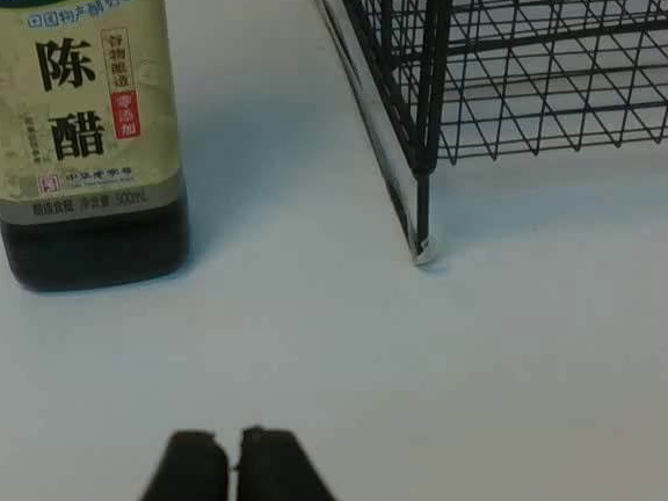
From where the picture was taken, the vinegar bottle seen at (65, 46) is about 0.30 meters away.
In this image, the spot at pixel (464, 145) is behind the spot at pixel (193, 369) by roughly 0.10 meters.
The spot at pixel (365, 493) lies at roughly 0.30 meters from the camera.
